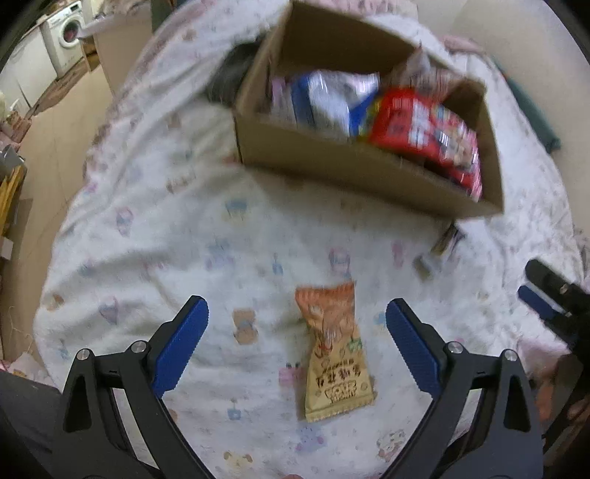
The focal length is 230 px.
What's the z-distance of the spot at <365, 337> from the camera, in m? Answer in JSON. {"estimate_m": 0.176}
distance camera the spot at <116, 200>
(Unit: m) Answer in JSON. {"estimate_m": 0.174}
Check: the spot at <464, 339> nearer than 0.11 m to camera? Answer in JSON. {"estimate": false}
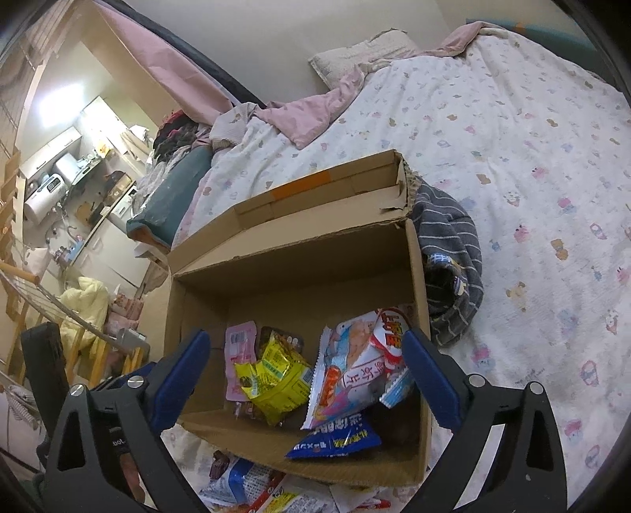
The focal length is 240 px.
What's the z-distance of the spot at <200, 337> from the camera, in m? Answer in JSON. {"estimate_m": 0.096}
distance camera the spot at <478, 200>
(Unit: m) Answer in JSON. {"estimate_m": 0.255}
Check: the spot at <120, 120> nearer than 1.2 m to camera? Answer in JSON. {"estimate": false}
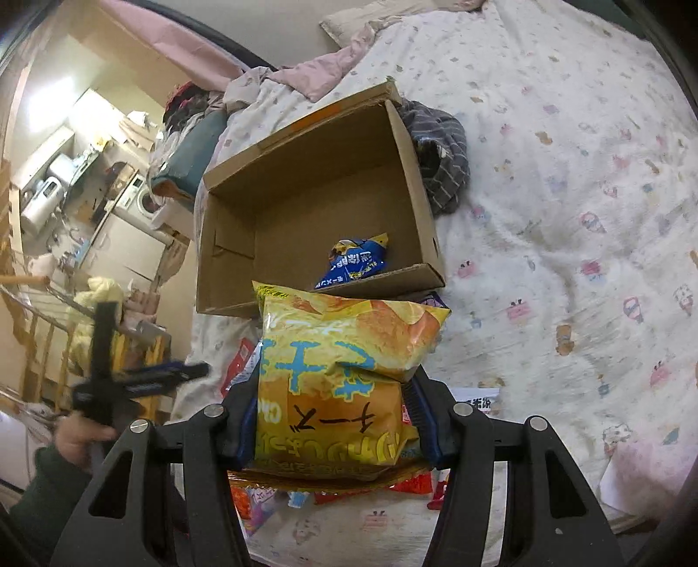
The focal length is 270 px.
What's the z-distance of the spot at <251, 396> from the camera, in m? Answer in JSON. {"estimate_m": 0.085}
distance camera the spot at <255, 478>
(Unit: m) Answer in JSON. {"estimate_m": 0.084}
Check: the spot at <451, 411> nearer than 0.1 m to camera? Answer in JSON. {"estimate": true}
